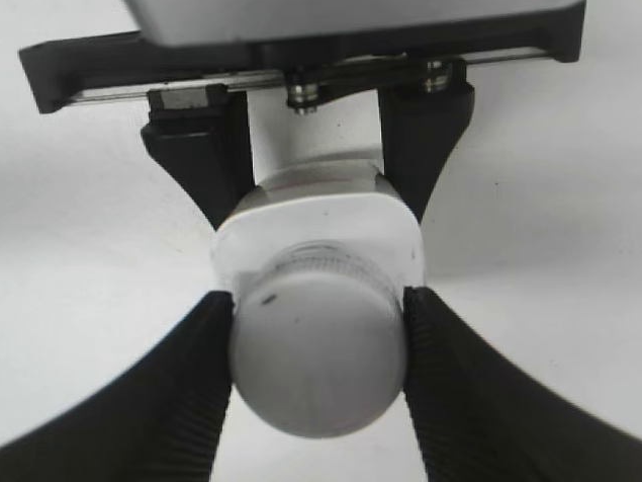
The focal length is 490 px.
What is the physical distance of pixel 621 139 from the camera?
211 mm

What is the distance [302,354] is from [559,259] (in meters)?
0.164

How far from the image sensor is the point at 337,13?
65 millimetres

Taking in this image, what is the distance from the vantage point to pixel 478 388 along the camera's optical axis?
0.257 feet

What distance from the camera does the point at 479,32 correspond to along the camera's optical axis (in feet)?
0.442

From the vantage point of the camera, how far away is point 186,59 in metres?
0.130

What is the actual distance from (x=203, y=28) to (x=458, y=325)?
70 mm

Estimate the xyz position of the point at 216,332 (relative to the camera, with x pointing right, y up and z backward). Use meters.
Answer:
(-0.021, -0.019, -0.103)

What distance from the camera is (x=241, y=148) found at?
0.540 feet

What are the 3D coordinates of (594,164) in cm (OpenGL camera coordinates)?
(11.8, 3.3, -21.4)

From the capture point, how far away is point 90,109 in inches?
8.88

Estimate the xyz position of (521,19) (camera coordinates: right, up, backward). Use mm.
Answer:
(55, 61, -136)

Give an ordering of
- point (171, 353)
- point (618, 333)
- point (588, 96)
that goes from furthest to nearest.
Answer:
point (618, 333) → point (588, 96) → point (171, 353)

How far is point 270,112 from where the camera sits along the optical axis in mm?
223

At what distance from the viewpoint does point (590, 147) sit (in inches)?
8.38

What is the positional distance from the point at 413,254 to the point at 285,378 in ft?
0.155

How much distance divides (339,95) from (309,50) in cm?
2.3

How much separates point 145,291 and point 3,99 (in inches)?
4.27

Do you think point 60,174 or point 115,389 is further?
point 60,174

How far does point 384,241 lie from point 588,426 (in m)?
0.068

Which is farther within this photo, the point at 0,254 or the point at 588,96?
the point at 0,254

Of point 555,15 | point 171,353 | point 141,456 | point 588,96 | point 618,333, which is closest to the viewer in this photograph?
point 141,456

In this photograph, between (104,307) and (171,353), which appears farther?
(104,307)
